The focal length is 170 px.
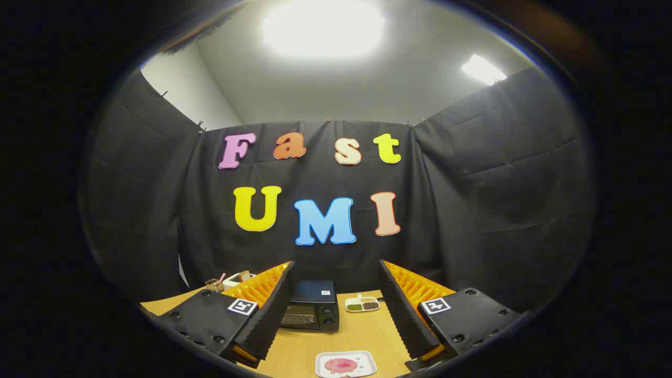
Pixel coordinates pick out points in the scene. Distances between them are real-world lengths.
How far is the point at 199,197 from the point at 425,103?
10.080ft

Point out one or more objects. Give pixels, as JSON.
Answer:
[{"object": "table", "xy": [362, 336]}]

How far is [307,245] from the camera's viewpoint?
3.061 feet

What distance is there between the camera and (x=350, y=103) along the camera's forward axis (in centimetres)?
228.5

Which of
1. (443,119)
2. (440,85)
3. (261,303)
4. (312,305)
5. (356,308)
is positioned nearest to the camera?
(261,303)

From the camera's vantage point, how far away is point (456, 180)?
0.85m

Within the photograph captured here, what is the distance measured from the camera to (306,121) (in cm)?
124.4

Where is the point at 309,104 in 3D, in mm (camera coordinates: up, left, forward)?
(1648, 488, 2331)

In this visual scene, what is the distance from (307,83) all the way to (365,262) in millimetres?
2602

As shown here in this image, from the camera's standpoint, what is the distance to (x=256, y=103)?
2.25m

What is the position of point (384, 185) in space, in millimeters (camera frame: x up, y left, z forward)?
(78, -289, 1115)

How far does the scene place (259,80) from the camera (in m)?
1.79

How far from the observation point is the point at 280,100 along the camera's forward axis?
222.6 cm

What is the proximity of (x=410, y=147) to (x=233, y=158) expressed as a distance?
1.36m

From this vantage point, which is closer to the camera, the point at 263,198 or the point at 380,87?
the point at 263,198

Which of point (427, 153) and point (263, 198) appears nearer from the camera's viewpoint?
point (263, 198)

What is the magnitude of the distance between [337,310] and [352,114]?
9.306 feet

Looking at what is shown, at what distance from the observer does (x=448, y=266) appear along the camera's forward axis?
2.431 feet
